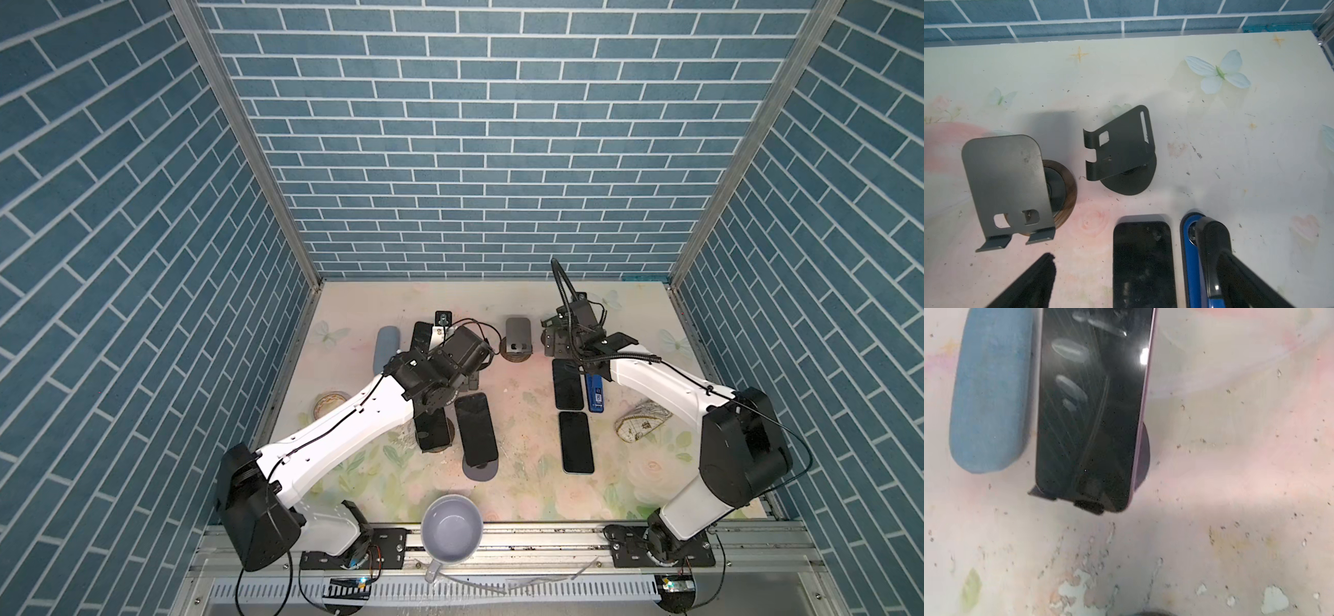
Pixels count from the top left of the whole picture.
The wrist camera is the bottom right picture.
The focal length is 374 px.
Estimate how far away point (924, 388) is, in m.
0.367
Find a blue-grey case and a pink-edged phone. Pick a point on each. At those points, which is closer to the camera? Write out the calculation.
Blue-grey case: pixel (992, 380), depth ≈ 32.5 cm
Pink-edged phone: pixel (1094, 389), depth ≈ 24.1 cm
Comparison: 24.1 < 32.5
Answer: pink-edged phone
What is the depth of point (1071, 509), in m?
0.317
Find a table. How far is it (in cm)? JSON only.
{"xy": [1279, 465], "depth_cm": 31.1}
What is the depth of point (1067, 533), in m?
0.312
